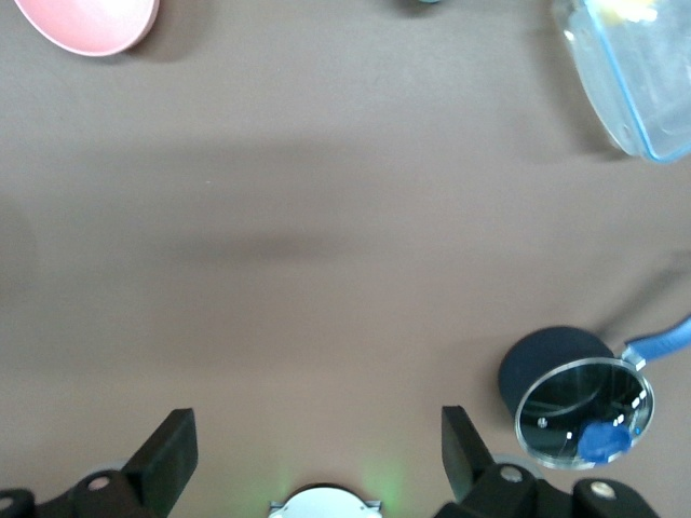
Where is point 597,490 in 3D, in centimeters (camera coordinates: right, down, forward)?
(5.7, 5.3, 9.5)

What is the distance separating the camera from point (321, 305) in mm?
566

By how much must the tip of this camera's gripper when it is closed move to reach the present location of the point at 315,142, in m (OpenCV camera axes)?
(-0.028, -0.199, 0.330)

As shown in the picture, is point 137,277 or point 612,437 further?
point 137,277

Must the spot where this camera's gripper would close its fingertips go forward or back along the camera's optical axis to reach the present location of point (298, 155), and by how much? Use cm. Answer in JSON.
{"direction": "forward", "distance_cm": 33.5}

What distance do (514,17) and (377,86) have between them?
16.2 cm

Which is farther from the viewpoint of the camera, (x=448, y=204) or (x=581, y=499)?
(x=448, y=204)

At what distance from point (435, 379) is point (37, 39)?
0.646m

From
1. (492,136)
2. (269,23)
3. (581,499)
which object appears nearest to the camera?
(581,499)

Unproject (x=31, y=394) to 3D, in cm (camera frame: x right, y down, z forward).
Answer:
(-47.5, 20.1, 62.1)

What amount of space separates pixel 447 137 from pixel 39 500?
0.875 m

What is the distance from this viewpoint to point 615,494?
9.2cm

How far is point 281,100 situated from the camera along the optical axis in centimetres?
47.7

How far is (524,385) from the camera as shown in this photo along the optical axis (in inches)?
21.21

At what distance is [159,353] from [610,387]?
2.024 ft

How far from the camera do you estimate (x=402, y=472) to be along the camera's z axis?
0.673 m

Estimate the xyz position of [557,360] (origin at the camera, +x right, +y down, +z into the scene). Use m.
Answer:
(0.264, 0.126, 0.523)

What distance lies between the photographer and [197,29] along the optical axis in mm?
452

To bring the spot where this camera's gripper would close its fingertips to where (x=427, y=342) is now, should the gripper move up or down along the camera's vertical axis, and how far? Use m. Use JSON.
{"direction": "down", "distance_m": 0.055}

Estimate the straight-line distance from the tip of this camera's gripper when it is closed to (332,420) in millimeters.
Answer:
506

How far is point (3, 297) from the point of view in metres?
0.566

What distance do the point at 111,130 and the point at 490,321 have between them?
53.9cm

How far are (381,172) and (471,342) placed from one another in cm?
27.2

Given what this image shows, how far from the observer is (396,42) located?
0.455 metres

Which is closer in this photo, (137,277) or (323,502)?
(137,277)

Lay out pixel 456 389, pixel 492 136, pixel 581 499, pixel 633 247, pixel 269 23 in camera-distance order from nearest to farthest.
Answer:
1. pixel 581 499
2. pixel 269 23
3. pixel 492 136
4. pixel 633 247
5. pixel 456 389

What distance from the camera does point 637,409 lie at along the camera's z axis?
1.762ft
